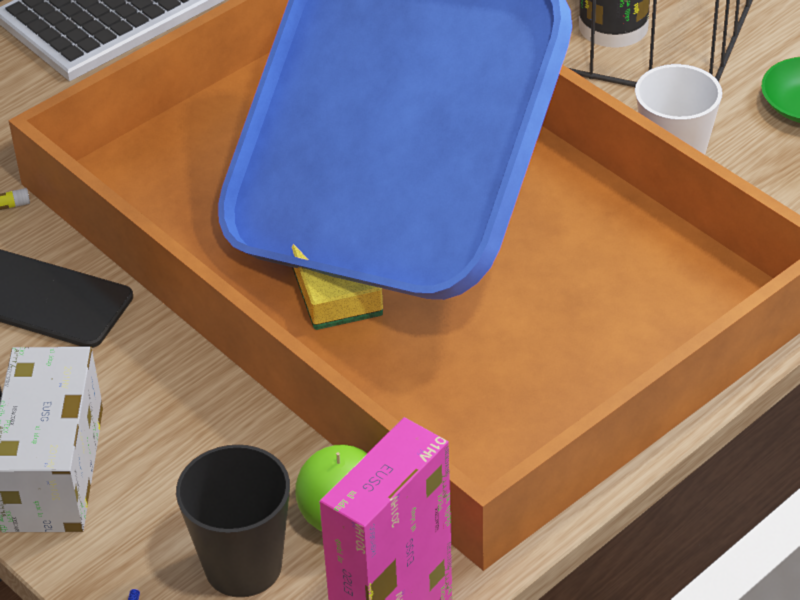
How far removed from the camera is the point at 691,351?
1.646 m

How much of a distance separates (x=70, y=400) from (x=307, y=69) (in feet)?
1.286

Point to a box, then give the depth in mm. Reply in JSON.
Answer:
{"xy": [48, 438], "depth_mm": 1606}

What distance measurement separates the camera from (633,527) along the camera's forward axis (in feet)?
8.598

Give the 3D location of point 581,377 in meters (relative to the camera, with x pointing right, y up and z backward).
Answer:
(0.146, -0.062, -1.729)

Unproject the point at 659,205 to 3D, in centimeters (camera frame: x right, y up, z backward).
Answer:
(22.6, 8.2, -187.1)

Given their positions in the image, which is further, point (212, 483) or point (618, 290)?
point (618, 290)

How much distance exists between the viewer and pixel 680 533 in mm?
2612

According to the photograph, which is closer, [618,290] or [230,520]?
[230,520]

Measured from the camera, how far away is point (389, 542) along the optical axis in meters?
1.436

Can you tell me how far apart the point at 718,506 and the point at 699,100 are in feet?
2.850

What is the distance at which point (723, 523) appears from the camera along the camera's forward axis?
2621 mm

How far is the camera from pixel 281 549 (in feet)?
5.163

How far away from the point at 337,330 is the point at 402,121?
181 millimetres

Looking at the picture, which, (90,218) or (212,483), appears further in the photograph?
(90,218)

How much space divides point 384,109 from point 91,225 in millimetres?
275

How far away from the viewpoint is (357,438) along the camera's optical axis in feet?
5.407

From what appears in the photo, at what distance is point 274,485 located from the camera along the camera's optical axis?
5.164ft
